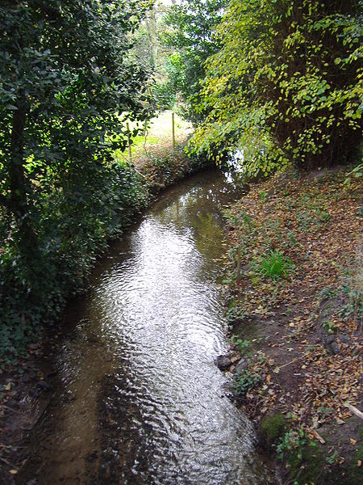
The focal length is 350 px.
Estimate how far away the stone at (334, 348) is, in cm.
459.0
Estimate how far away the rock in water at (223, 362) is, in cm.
564.5
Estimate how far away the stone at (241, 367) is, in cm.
535.5
